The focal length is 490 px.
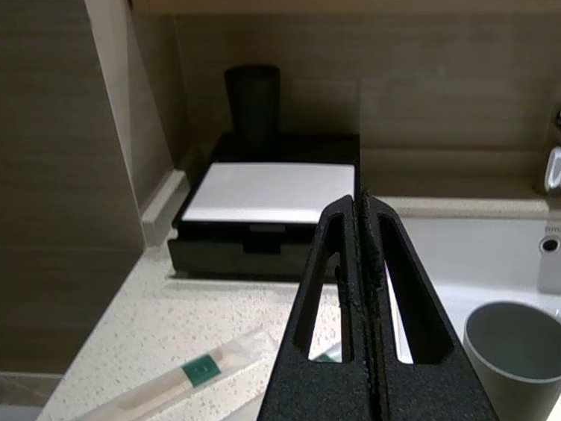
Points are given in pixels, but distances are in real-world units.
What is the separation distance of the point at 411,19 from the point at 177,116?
36.8 cm

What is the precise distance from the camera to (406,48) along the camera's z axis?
69.2 cm

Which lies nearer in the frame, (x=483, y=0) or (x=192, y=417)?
(x=192, y=417)

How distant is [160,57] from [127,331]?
1.239ft

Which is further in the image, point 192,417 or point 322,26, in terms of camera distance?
point 322,26

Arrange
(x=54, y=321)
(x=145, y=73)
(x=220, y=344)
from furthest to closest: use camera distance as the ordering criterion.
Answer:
(x=54, y=321) > (x=145, y=73) > (x=220, y=344)

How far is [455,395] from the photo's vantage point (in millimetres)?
73

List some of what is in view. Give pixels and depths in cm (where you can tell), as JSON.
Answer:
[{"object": "light grey cup", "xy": [521, 369]}, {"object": "outer packet", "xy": [153, 395], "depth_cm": 43.2}]

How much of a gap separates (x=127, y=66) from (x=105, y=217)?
0.611 ft

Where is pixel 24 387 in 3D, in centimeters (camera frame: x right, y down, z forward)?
(-40.9, 28.4, 78.5)

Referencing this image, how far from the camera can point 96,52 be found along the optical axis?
51.7 centimetres

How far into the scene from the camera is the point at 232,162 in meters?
0.682

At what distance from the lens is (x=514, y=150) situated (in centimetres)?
73.8

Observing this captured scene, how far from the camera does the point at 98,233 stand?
64.0 cm

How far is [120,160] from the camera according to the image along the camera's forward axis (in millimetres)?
577

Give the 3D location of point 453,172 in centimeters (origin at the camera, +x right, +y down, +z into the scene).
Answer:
(27.3, -6.0, 74.8)

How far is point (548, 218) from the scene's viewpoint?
650 millimetres

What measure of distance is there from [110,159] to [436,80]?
465 mm
